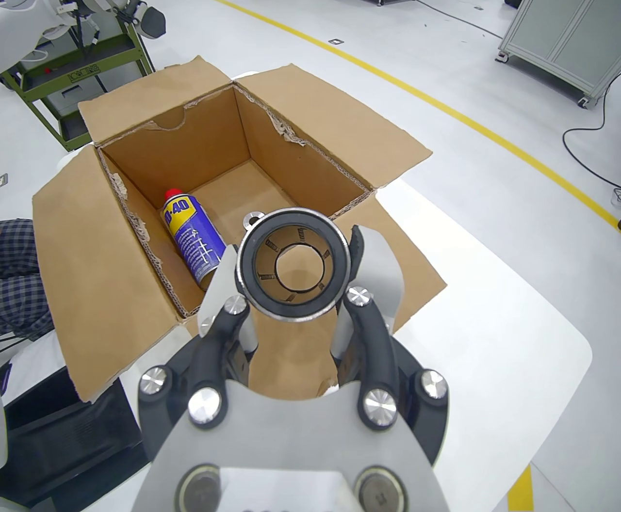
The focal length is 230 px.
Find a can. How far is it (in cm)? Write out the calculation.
Location: (201, 246)
Edges: (177, 245), (213, 225)
Size in pixels = √((213 − 177)² + (245 − 225)²) = 41 px
True size ≈ 6.0 cm
Distance = focal length × true size ÷ size in pixels = 230 × 6.0 ÷ 41 = 33.7 cm
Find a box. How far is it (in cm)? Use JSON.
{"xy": [268, 141], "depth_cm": 38.2}
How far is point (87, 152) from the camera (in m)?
0.300
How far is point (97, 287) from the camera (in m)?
0.222
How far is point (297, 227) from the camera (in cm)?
10.6
